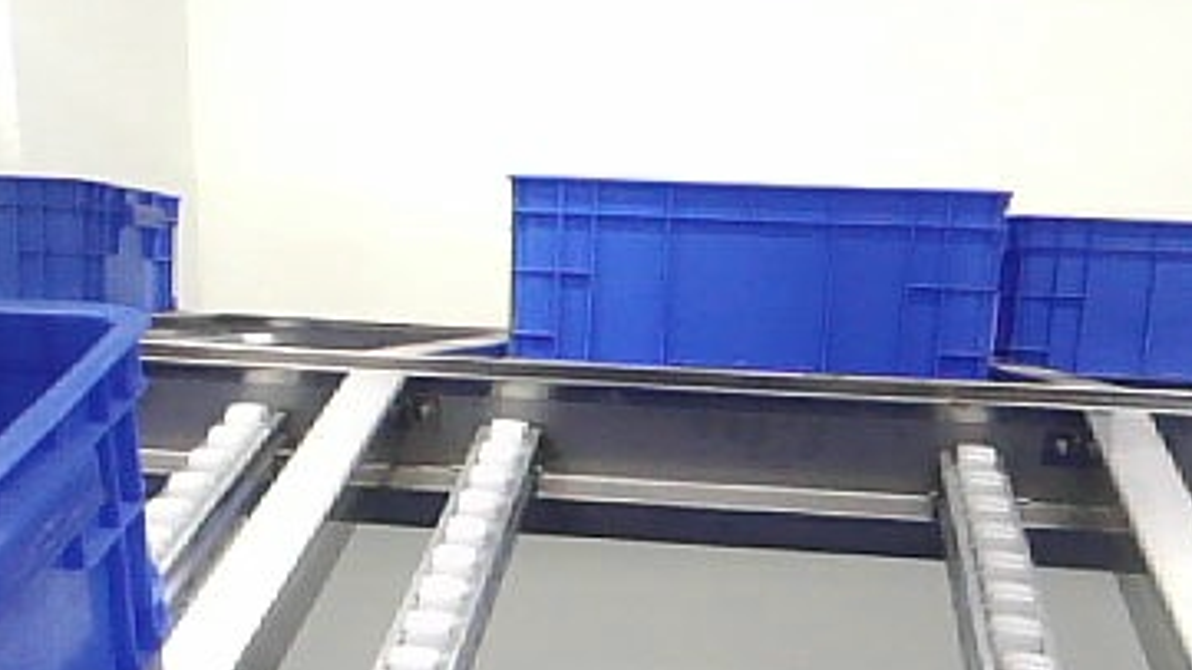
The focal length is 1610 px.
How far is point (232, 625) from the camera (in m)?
0.754
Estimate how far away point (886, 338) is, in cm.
130.5
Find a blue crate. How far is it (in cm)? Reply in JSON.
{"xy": [648, 275], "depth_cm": 130.8}
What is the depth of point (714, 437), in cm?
100.7
